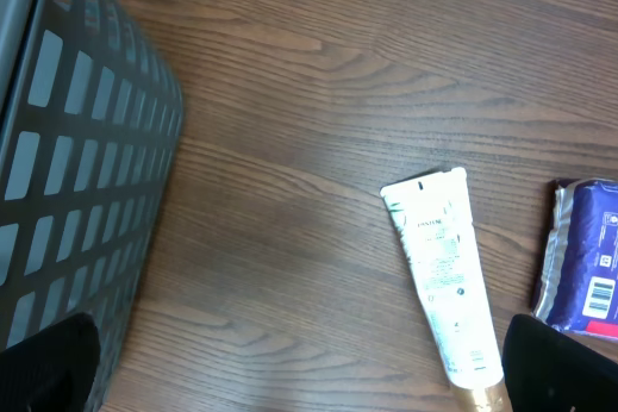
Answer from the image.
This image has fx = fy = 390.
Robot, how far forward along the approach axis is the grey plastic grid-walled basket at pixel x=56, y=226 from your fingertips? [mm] Estimated 83 millimetres.
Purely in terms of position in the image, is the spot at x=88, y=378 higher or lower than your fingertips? In the image, the spot at x=88, y=378 appears lower than the fingertips.
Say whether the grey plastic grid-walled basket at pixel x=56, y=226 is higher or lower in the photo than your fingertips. The grey plastic grid-walled basket at pixel x=56, y=226 is higher in the photo.
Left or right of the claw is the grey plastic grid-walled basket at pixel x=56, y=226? Left, as far as I can tell.
